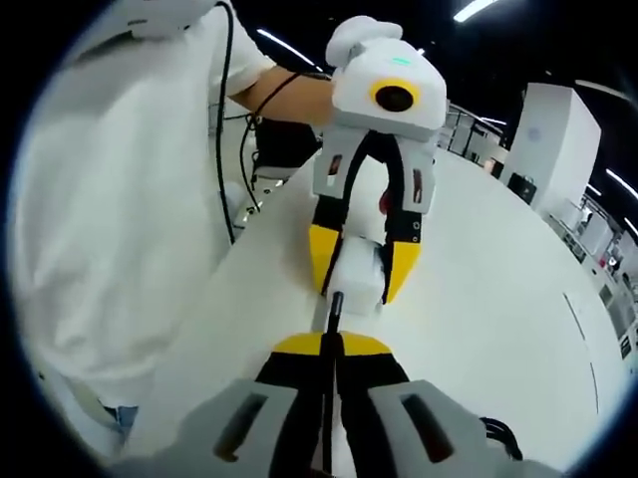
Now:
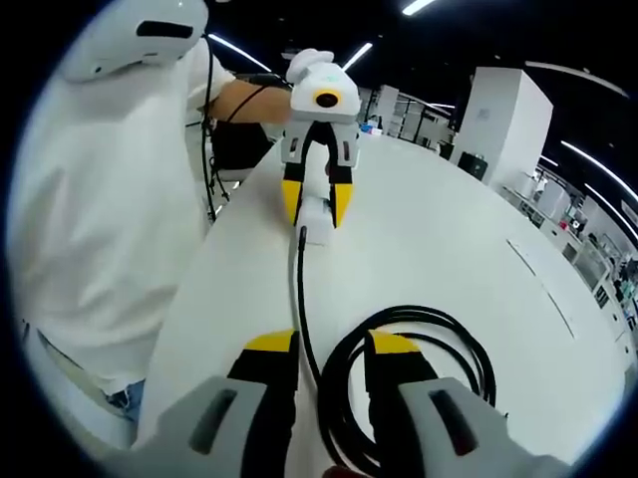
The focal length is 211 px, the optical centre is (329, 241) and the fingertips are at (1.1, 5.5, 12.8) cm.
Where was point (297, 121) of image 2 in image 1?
[342, 129]
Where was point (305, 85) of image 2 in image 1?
[357, 69]
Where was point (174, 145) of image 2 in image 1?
[183, 146]
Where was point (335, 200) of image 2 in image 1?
[391, 264]
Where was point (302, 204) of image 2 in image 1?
[339, 258]
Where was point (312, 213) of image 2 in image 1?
[354, 272]
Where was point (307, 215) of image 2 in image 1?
[346, 275]
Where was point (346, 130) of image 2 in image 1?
[419, 152]
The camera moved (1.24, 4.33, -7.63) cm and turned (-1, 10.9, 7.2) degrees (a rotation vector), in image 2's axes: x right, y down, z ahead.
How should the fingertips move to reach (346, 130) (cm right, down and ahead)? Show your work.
Same point in image 1: (419, 152)
Lens distortion: too large to triangulate
Estimated depth ≈ 22.1 cm
Right of the camera ≈ 2.0 cm
Down from the camera ≈ -12.8 cm
From the fingertips = (right, down, depth) − fingertips = (2.0, -12.8, 22.1) − (1.1, 5.5, 12.8) = (0.9, -18.3, 9.3) cm
Between the fingers? no
